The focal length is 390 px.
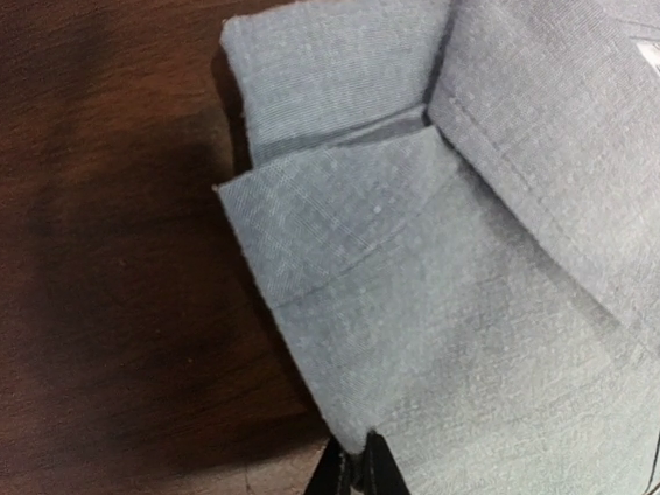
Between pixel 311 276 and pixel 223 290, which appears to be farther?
pixel 223 290

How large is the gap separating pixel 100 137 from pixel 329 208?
0.189ft

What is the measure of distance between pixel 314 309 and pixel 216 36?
0.067 metres

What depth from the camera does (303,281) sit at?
0.071 metres

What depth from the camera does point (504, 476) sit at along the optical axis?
0.090 meters

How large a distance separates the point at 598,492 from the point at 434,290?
112 millimetres

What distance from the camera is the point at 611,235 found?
0.073 m

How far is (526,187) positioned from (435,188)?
0.019 meters

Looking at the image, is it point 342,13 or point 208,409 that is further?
point 208,409

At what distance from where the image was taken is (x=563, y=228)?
7.3 centimetres

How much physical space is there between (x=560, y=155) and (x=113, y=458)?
0.136 m

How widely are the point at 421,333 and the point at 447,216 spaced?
0.025m

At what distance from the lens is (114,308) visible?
86 mm

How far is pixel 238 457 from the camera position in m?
0.099

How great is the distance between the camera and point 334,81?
2.76 inches

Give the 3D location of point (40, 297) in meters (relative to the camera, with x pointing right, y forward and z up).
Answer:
(-0.073, 0.080, -0.012)

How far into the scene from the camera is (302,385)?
0.100m

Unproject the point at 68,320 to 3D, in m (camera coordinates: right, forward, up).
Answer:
(-0.066, 0.083, -0.018)

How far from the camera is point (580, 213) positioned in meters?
0.072

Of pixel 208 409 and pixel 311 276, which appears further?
pixel 208 409

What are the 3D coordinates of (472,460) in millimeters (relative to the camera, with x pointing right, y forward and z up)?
(37, 88, -56)
